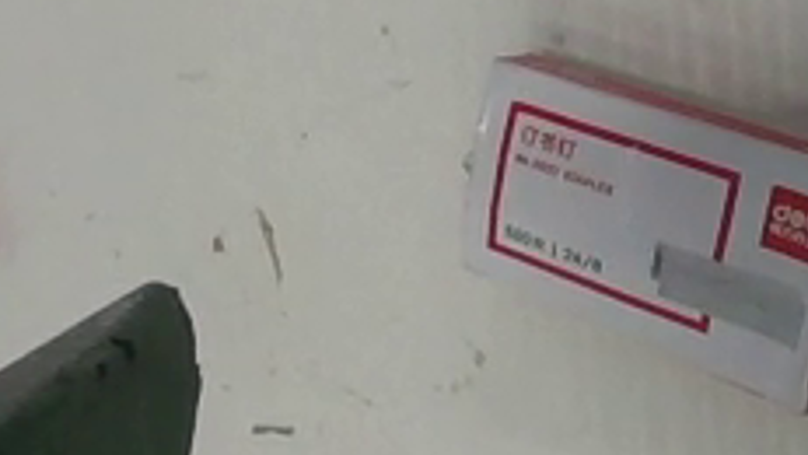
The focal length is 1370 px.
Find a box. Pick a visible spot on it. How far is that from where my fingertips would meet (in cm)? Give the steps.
Where the fingertips would meet: pixel (530, 311), depth: about 14.9 cm
Box: pixel (704, 229), depth: about 21.0 cm
Ahead = object depth - fingertip depth = 21.0 - 14.9 = 6.1 cm
Right of the fingertips: about 2.6 cm
Down from the fingertips: about -0.5 cm
Straight-line distance = sqrt(ahead^2 + right^2 + down^2) = sqrt(6.1^2 + 2.6^2 + (-0.5)^2) = 6.6 cm
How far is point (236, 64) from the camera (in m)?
0.28
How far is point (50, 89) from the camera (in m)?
0.32
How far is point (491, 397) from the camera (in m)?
0.26
